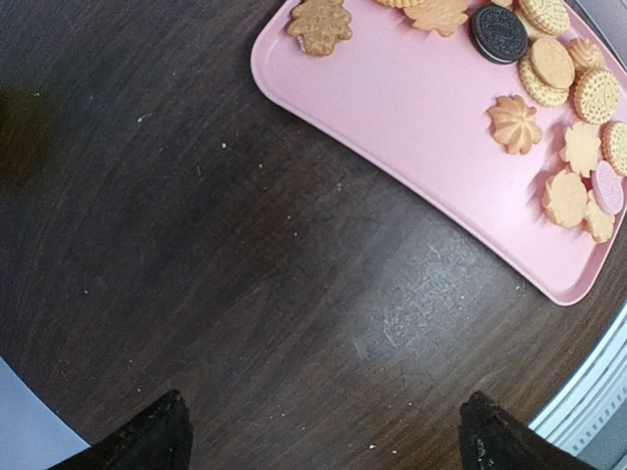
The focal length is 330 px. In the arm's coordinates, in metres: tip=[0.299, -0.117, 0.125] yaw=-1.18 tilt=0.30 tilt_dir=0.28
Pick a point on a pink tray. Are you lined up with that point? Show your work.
Pink tray: at (404, 93)
Spot straight below the gripper: (318, 305)
Error right in the image ≈ 0.053 m
Error up in the image ≈ 0.136 m
Image right, in the arm's axes = (cos(yaw), sin(yaw)) = (cos(-1.18), sin(-1.18)) = (0.381, -0.925)
Image up, in the arm's axes = (-sin(yaw), cos(yaw)) = (0.925, 0.381)
Move = error right · image right + error up · image up = 0.053 · (0.381, -0.925) + 0.136 · (0.925, 0.381) = (0.146, 0.003) m
Goal = tip + move = (0.299, -0.117) + (0.146, 0.003) = (0.445, -0.114) m
Distance to move = √(0.146² + 0.003²) = 0.146 m
Lined up (within 0.02 m)? 0.146 ≥ 0.02, so no
